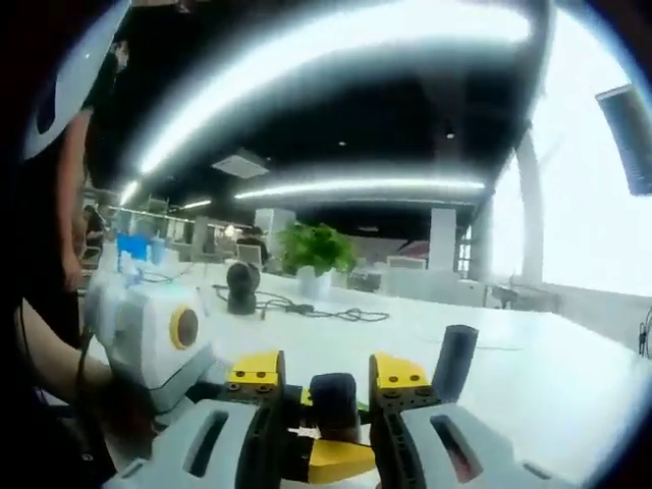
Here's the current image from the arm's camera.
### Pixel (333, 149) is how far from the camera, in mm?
2996 millimetres

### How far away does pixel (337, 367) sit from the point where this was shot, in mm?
317 millimetres

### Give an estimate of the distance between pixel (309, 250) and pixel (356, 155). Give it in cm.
273.4 centimetres

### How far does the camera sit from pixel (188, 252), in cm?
413.1 centimetres

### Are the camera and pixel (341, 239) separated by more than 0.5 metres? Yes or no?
yes

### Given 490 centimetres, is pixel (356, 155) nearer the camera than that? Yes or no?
yes

